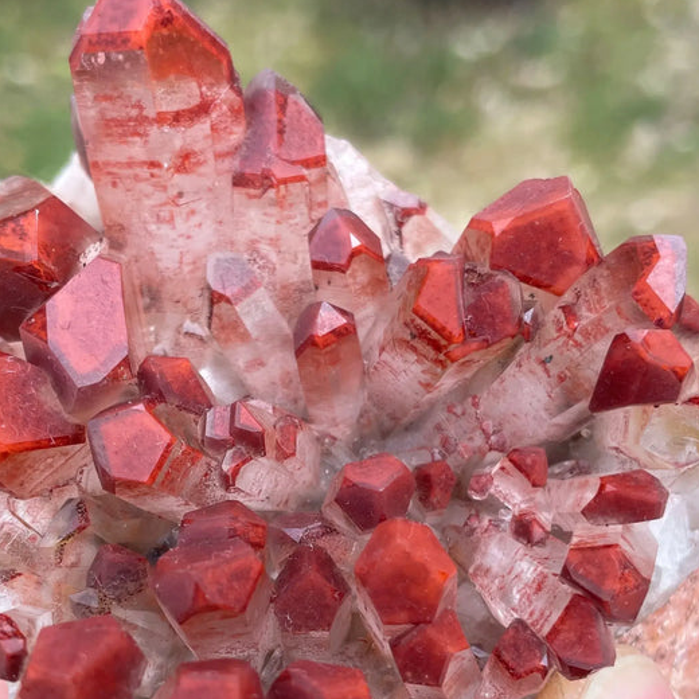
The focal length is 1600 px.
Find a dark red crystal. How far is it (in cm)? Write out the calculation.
Location: (534, 235)
Edge pixels: (463, 234), (596, 237)
Apparent size = √((596 - 463)² + (237 - 234)²) = 133 px
Physical size ≈ 1.1 cm
Distance = focal length · physical size / apparent size = 1600 · 1.1 / 133 = 13.2 cm
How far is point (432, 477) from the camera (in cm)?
14.0
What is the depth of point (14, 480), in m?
0.13
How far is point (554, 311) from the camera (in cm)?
14.0
